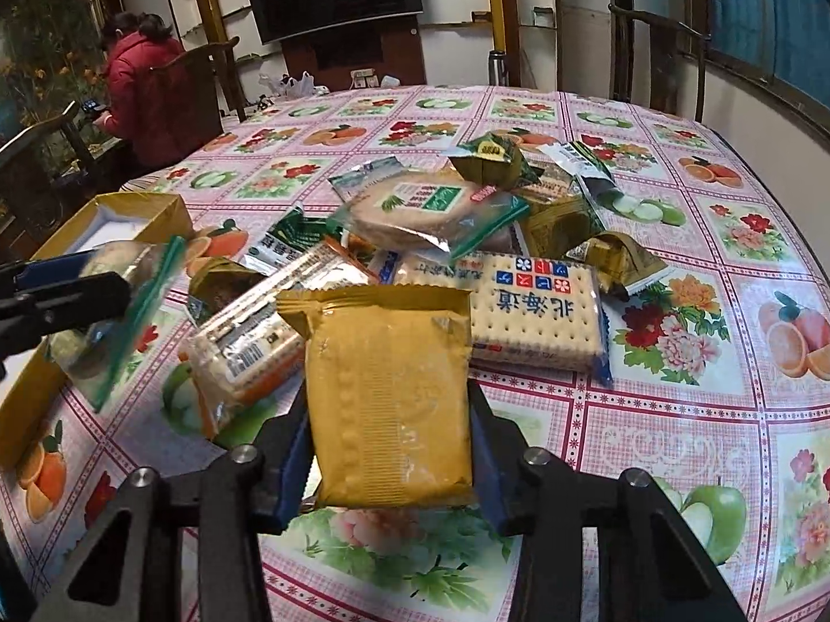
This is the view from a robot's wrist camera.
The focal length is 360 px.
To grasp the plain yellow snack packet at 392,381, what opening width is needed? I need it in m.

approximately 0.042m

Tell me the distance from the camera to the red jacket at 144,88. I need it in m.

approximately 0.934m

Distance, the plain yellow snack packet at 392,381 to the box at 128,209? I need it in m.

approximately 0.431m

